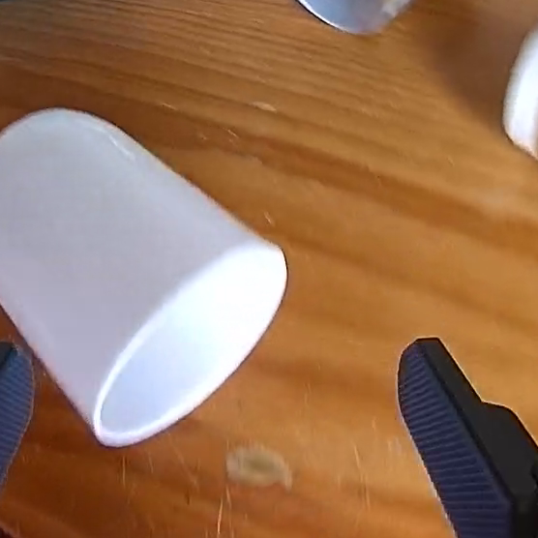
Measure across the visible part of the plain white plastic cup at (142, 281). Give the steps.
Actual size ≈ 9.9 cm
Endpoints: (22, 118), (219, 386)
Size in pixels = √((219 - 22)² + (386 - 118)²) = 333 px
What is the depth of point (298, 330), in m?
0.180
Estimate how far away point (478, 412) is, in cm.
8.4
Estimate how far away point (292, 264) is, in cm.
19.4
